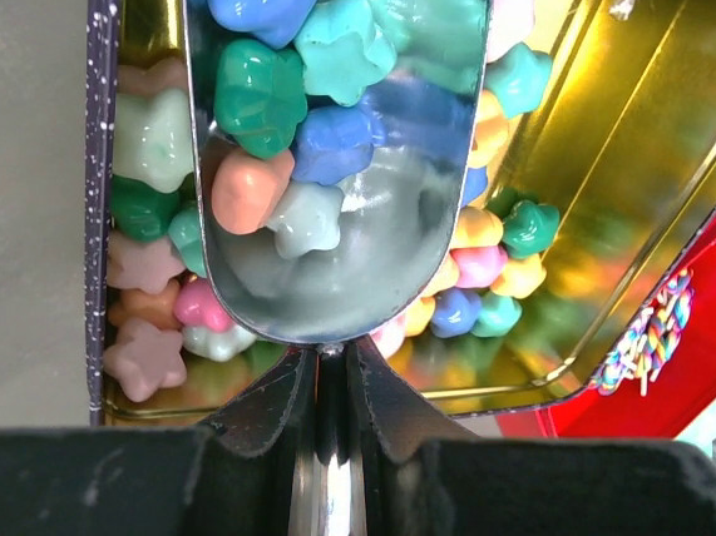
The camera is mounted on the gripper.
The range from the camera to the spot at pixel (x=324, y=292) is 5 inches.
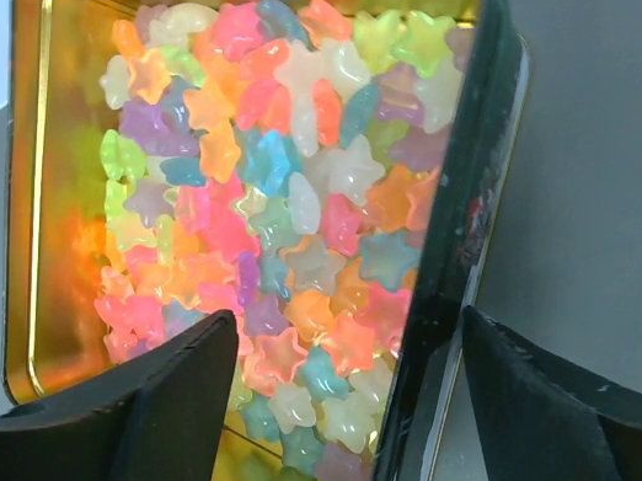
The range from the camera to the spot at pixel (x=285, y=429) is 7 inches.
